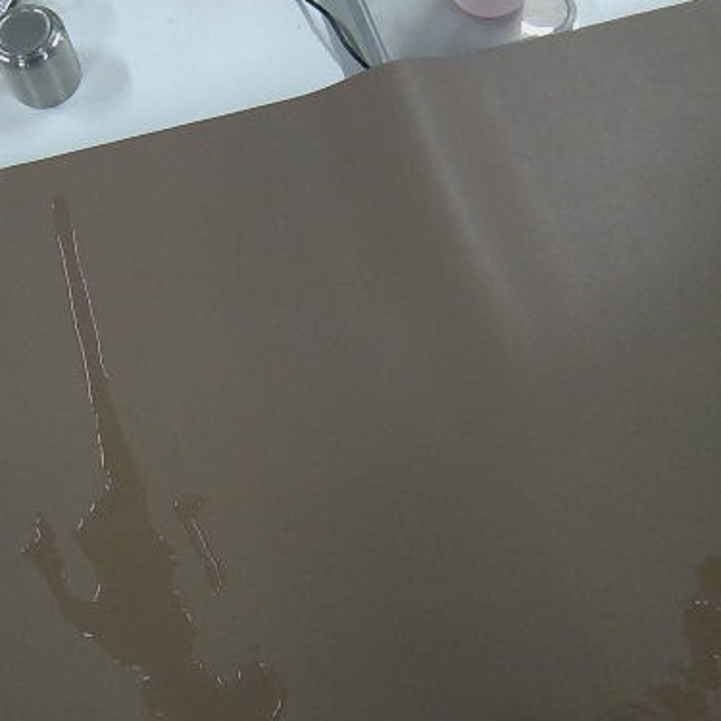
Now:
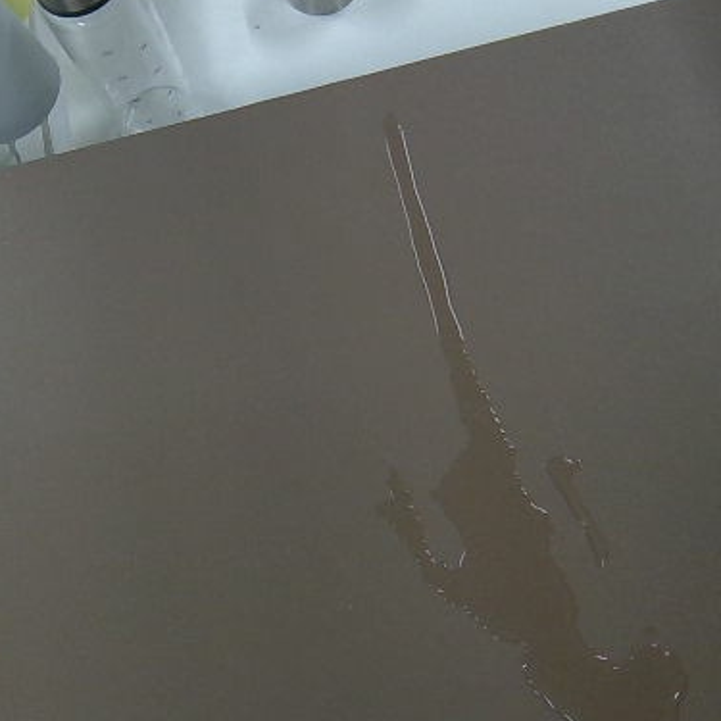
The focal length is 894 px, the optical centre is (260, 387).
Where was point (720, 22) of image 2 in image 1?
[338, 118]
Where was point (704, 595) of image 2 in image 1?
[304, 615]
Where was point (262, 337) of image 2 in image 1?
out of view
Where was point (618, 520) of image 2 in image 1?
[233, 551]
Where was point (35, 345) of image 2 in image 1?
out of view
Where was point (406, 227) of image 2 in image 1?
[67, 294]
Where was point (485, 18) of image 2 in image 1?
[186, 113]
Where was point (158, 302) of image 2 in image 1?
out of view
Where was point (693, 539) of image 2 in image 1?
[296, 565]
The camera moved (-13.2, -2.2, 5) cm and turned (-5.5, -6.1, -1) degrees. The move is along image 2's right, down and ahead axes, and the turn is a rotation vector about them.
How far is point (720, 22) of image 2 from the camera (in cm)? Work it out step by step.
Match in image 1: (338, 118)
Lens distortion: small
Corrected for the turn = (338, 118) rotated by (5.5, 6.1, 1) degrees = (445, 18)
Disparity in x = 445 - 720 = -275 px
Pixels from centre = 445 - 260 = 185 px
Depth = (focal length * move right - pixels from centre * move ahead) / disparity = (894 * (-13.2) - 185 * 5) / (-275) = (-11800.8 - 925) / (-275) = -12725.8 / (-275) = 46.3 cm
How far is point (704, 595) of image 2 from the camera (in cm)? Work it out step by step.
Match in image 1: (304, 615)
Lens distortion: small
Corrected for the turn = (304, 615) rotated by (5.5, 6.1, 1) degrees = (395, 529)
Disparity in x = 395 - 704 = -309 px
Pixels from centre = 395 - 260 = 135 px
Depth = (focal length * move right - pixels from centre * move ahead) / disparity = (894 * (-13.2) - 135 * 5) / (-309) = (-11800.8 - 675) / (-309) = -12475.8 / (-309) = 40.4 cm
